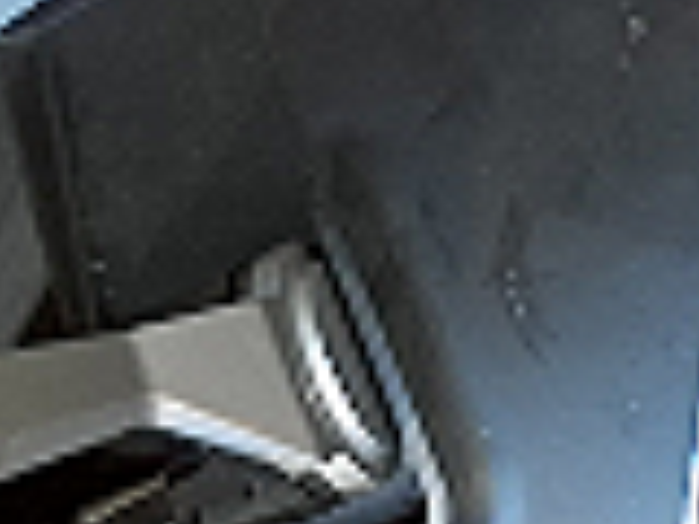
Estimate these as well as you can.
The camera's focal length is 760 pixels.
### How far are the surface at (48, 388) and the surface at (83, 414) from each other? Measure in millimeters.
14 millimeters.

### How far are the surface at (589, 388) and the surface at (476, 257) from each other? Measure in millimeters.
90 millimeters.

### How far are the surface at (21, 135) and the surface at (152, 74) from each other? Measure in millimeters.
98 millimeters.

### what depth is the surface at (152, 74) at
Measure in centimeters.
53.9 centimeters.

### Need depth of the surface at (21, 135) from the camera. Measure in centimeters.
53.4 centimeters.

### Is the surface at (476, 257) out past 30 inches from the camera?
No.

